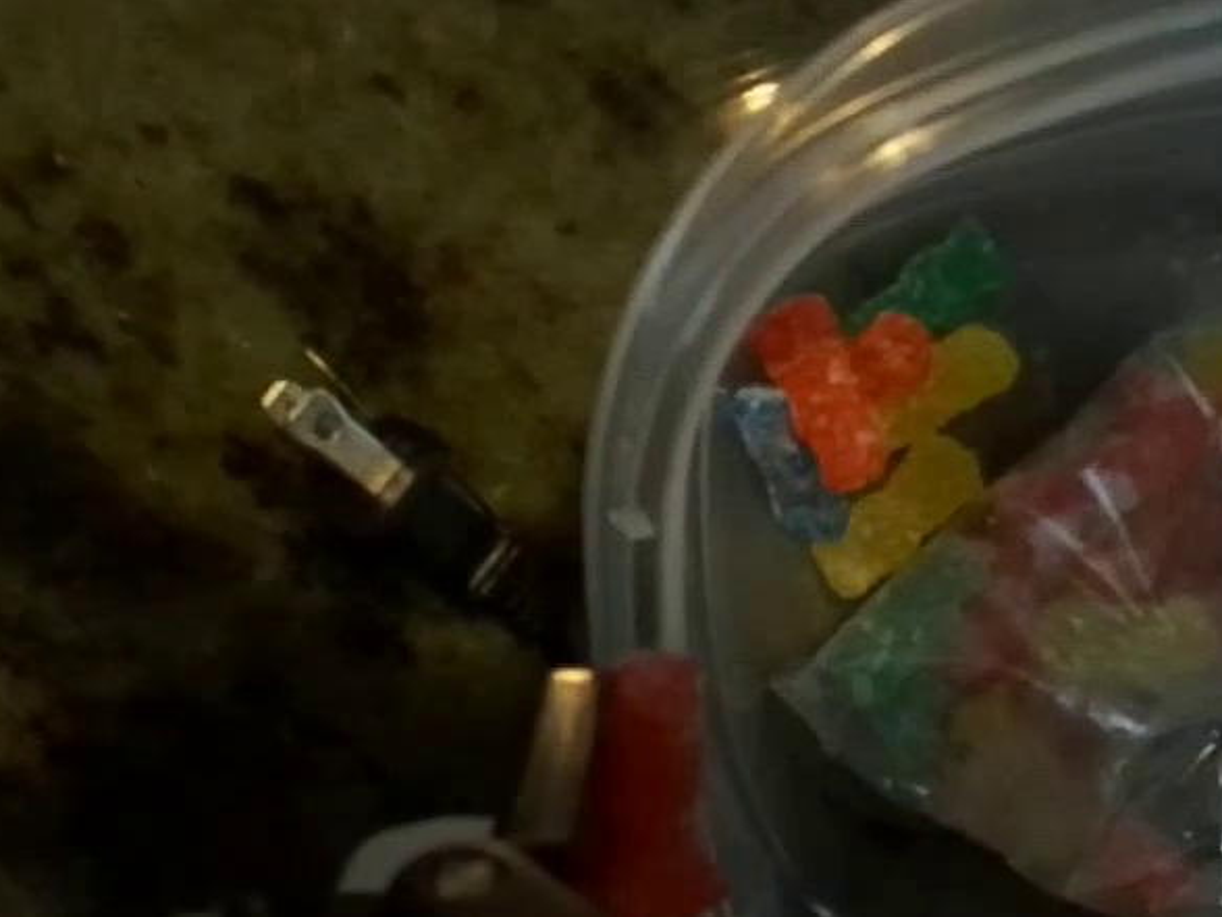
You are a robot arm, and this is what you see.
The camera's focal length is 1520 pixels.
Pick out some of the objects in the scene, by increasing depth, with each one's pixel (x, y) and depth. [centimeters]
yellow gummy bear: [1092, 645], 22.2 cm
black usb connector: [452, 537], 22.3 cm
red gummy bear: [894, 354], 22.3 cm
red gummy bear: [834, 418], 22.5 cm
green gummy bear: [957, 281], 22.5 cm
red gummy bear: [996, 639], 22.9 cm
yellow gummy bear: [975, 364], 23.0 cm
blue gummy bear: [799, 498], 23.3 cm
yellow gummy bear: [938, 475], 23.4 cm
green gummy bear: [886, 666], 23.4 cm

